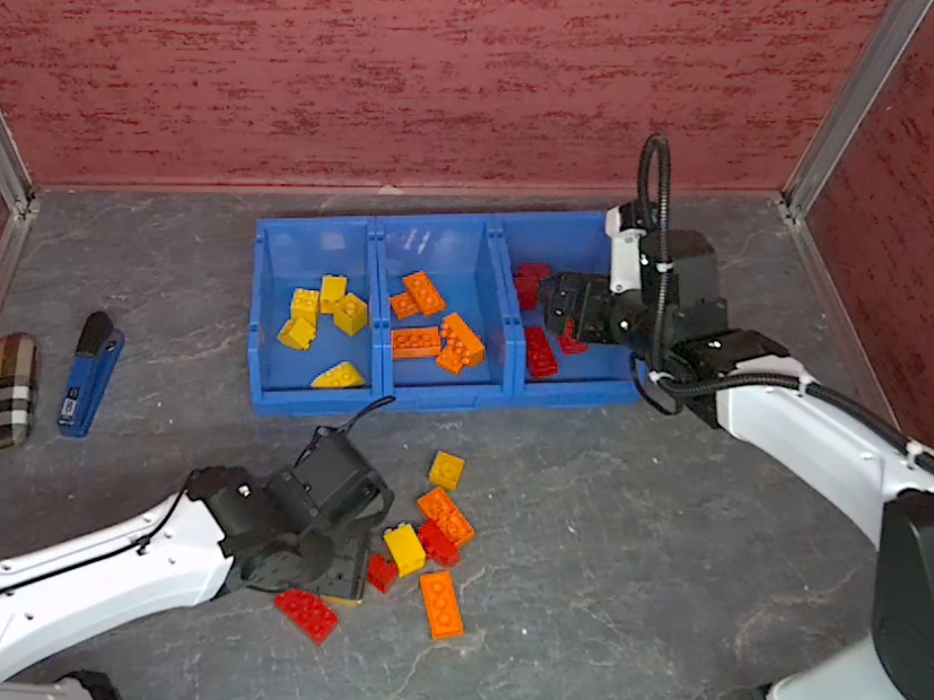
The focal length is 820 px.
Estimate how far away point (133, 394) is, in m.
1.022
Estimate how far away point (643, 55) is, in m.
1.079
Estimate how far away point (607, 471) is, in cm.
95.8
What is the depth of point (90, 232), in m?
1.198
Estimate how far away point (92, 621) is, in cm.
50.1
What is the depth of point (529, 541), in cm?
90.5
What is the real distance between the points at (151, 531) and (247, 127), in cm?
74.3
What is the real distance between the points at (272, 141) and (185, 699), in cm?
72.8
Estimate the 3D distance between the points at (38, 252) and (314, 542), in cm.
69.9
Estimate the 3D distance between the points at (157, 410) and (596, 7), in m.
0.739
